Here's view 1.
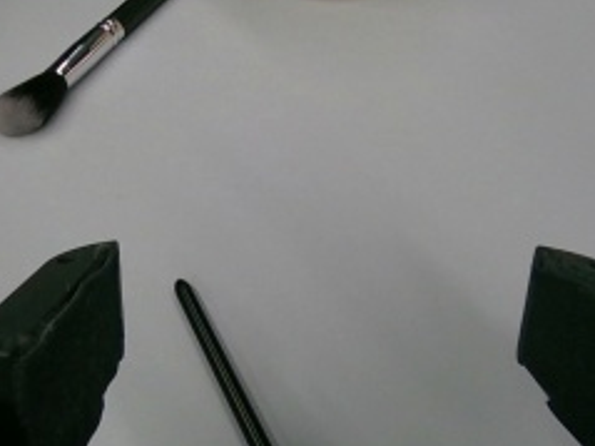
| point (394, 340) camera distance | 17.3 cm |
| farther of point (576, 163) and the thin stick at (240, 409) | point (576, 163) |
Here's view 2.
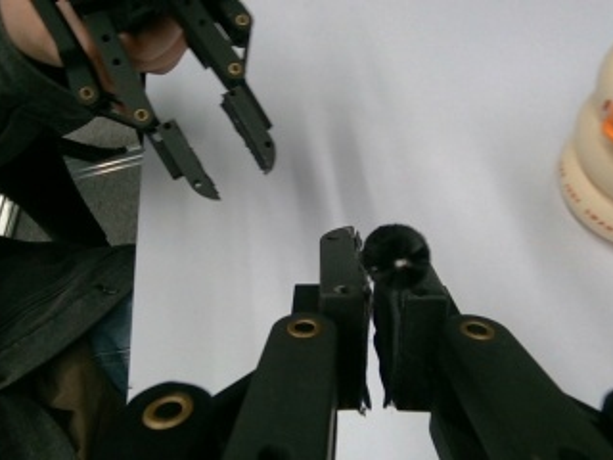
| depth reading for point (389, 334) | 8.2 cm |
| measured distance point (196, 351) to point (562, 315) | 21.7 cm |
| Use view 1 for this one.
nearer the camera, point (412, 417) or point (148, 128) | point (412, 417) |
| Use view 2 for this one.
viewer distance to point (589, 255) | 23.9 cm |
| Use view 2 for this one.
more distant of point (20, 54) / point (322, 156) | point (322, 156) |
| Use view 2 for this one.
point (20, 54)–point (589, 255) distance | 35.1 cm |
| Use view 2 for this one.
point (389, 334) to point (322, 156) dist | 25.4 cm |
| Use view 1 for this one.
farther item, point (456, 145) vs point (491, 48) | point (491, 48) |
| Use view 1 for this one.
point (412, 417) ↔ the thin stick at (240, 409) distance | 5.0 cm |
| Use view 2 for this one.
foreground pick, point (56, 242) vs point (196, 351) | point (196, 351) |
